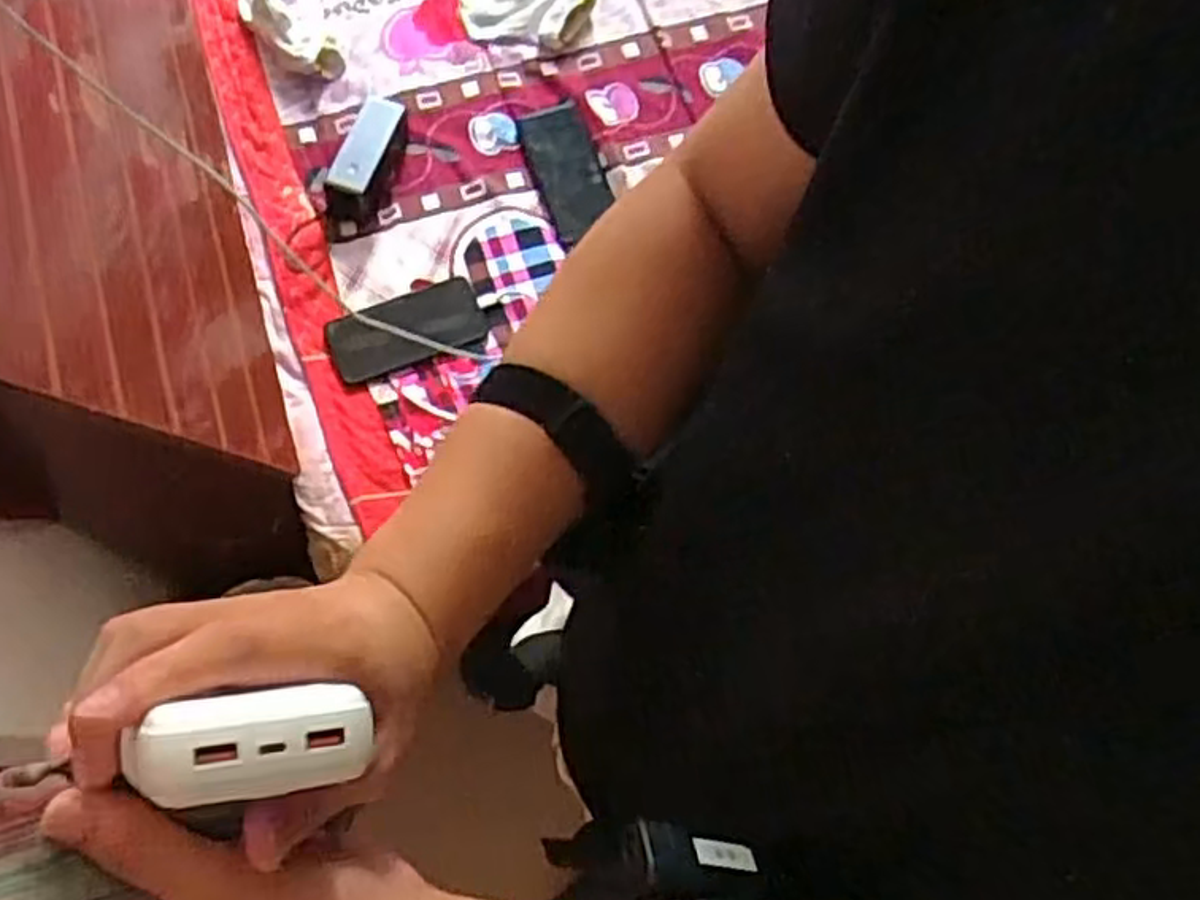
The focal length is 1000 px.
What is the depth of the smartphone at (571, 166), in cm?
113.1
